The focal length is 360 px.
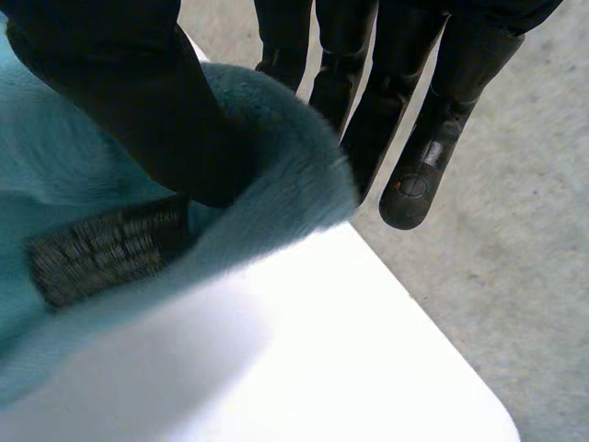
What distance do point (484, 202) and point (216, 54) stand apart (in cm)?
60.2

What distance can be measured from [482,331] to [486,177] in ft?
0.88

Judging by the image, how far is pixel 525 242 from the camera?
570mm

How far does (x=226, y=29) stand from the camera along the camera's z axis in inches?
29.52

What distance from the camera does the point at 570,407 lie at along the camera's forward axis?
58.2 centimetres

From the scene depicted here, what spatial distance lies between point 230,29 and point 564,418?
932 mm

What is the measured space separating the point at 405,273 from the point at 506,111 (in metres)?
0.31

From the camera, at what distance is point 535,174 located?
548mm

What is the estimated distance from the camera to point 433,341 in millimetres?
603

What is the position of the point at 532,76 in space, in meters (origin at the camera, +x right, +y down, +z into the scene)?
(0.354, -0.207, 0.527)

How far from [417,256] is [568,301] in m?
0.23

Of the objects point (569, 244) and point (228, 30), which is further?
point (228, 30)

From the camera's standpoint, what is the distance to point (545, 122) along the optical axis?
530 mm

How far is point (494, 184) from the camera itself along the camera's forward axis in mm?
575

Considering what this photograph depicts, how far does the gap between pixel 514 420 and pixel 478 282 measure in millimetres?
252

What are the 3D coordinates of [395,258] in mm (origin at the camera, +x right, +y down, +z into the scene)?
(193, 75, 672)

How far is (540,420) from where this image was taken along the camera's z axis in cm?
60.6

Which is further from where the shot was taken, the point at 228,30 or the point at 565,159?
the point at 228,30

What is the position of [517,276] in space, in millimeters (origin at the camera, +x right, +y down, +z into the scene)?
(367, 95, 584)

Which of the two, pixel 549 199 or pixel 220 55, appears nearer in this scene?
pixel 549 199

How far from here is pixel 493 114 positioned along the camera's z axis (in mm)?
558
